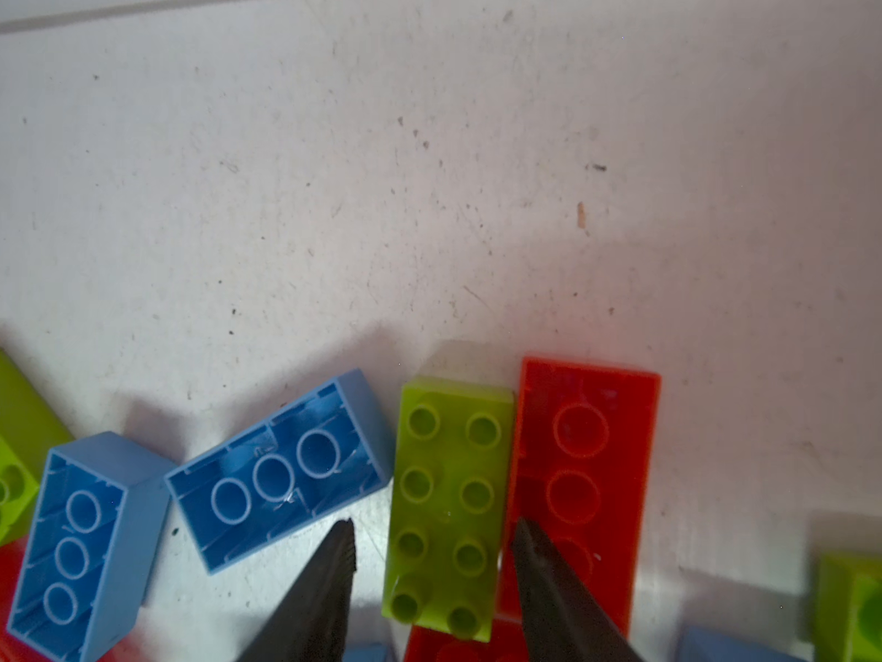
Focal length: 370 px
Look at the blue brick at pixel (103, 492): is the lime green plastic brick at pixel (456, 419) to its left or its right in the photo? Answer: right
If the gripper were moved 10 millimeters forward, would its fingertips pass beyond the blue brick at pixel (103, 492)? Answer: no
